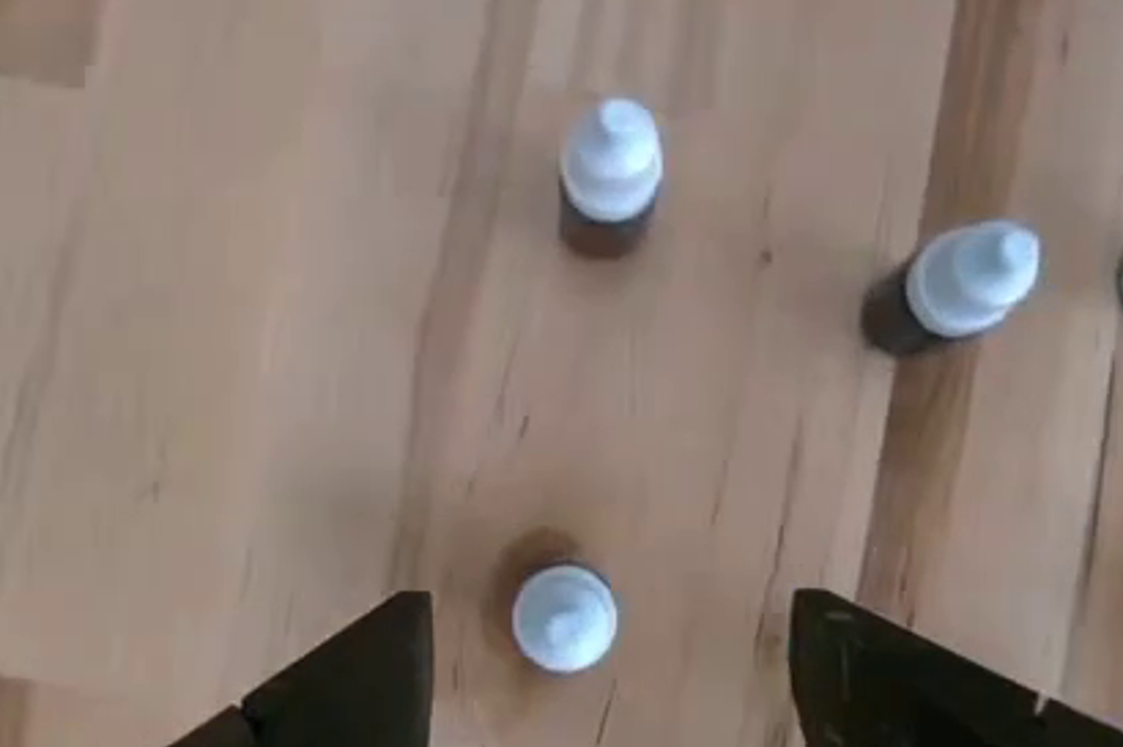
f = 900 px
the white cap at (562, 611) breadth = 2 centimeters
